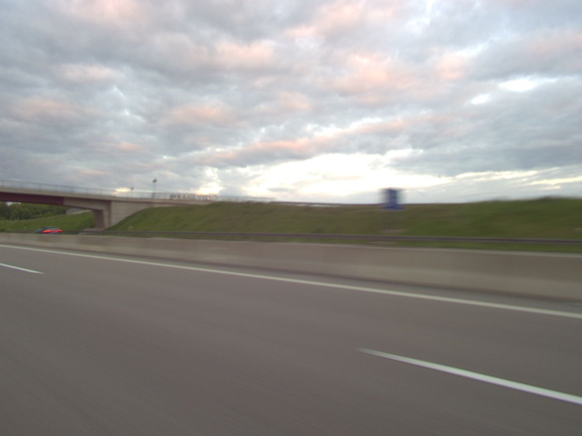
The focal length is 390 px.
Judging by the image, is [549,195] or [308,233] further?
[308,233]

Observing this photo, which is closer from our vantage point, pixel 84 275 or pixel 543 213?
pixel 84 275

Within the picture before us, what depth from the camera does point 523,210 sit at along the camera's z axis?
2971 centimetres

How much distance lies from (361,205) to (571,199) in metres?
22.6

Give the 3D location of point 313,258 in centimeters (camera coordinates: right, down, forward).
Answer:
(64, 111, 1128)

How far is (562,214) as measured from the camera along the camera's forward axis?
27.8 meters

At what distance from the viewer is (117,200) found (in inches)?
2749

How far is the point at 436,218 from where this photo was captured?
33.3 metres

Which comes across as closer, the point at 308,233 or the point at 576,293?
the point at 576,293

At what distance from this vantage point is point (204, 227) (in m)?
52.1

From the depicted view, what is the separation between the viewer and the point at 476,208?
32173mm

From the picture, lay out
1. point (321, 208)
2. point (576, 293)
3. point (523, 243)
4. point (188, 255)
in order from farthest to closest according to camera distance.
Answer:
1. point (321, 208)
2. point (523, 243)
3. point (188, 255)
4. point (576, 293)

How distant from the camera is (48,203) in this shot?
62499mm

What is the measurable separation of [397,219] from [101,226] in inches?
2210

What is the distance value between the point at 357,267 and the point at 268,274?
2583 mm

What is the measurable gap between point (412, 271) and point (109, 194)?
69738 mm

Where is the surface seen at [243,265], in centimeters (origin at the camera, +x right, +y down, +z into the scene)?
(-155, 152, 1285)

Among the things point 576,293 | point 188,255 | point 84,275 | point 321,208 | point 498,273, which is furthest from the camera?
point 321,208

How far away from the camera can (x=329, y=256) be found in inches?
431

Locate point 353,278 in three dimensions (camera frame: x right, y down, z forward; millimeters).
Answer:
(1613, 1519, 10261)

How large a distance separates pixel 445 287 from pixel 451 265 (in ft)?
1.72

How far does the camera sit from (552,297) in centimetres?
743

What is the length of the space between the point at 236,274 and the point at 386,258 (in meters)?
4.31
